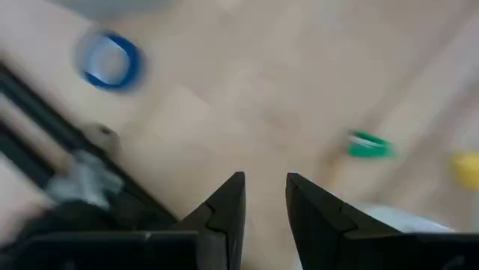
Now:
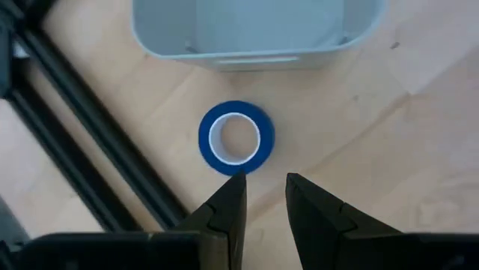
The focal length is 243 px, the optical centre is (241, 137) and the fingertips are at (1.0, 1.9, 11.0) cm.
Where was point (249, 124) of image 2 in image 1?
[120, 52]
